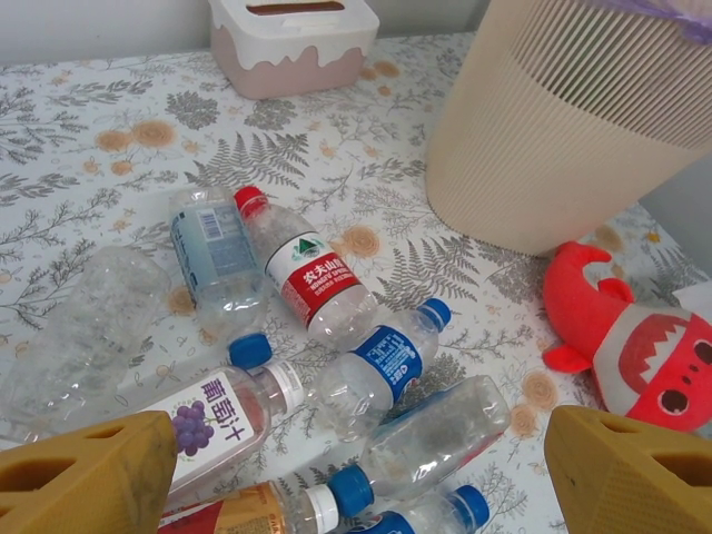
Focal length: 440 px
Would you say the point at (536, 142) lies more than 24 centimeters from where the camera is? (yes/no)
yes
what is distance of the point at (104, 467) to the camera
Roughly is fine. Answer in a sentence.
It's 7 centimeters away.
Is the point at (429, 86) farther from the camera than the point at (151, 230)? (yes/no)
yes
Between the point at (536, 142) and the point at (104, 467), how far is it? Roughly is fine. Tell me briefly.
Roughly 41 centimeters.
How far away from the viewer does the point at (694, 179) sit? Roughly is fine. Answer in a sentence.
It's about 71 centimeters away.
